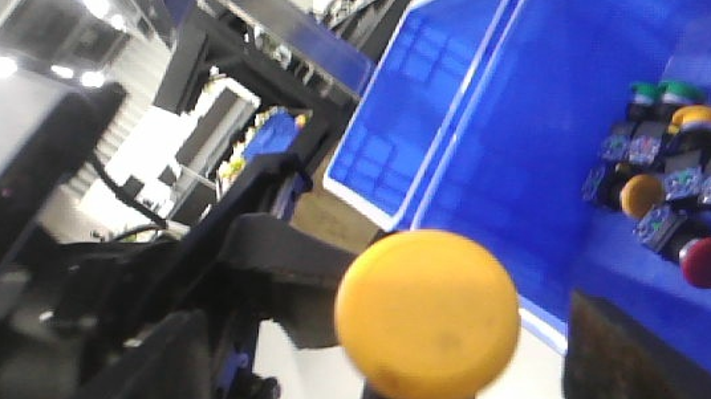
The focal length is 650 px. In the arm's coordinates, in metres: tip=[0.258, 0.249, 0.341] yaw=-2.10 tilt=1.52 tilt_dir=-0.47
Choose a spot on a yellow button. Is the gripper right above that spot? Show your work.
Yellow button: pixel (426, 314)
Where the gripper would land: (450, 394)
Error right in the image ≈ 0.002 m
Error up in the image ≈ 0.015 m
Image right, in the arm's axes = (cos(yaw), sin(yaw)) = (cos(-2.10), sin(-2.10)) = (-0.505, -0.863)
Image up, in the arm's axes = (-sin(yaw), cos(yaw)) = (0.863, -0.505)
Move = error right × image right + error up × image up = 0.002 × (-0.505, -0.863) + 0.015 × (0.863, -0.505) = (0.012, -0.009) m
New position = tip + move = (0.258, 0.249) + (0.012, -0.009) = (0.270, 0.240) m
Distance to move = √(0.012² + (-0.009)²) = 0.015 m
Lined up (within 0.02 m)? 0.015 < 0.02, so yes
